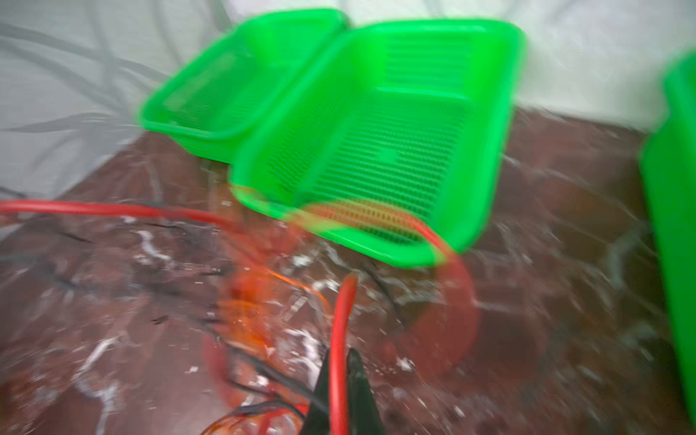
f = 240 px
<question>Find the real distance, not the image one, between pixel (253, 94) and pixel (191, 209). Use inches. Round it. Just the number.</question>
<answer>12</answer>
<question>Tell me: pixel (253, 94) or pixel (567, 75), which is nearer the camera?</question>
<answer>pixel (567, 75)</answer>
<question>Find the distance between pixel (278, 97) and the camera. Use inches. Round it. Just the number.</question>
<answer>14</answer>
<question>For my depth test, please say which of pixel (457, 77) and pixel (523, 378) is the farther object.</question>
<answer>pixel (457, 77)</answer>
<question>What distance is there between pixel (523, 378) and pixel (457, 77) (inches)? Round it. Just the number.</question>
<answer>15</answer>
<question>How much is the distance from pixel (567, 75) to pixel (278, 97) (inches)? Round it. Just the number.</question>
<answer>16</answer>
